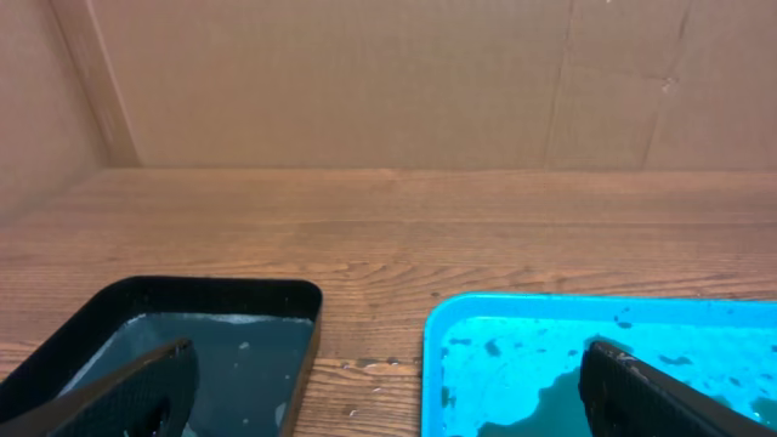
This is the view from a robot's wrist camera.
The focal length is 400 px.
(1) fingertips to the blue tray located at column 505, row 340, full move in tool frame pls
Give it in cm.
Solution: 9.1 centimeters to the right, 14.7 centimeters down and 16.4 centimeters forward
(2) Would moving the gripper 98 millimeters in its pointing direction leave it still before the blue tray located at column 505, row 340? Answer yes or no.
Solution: yes
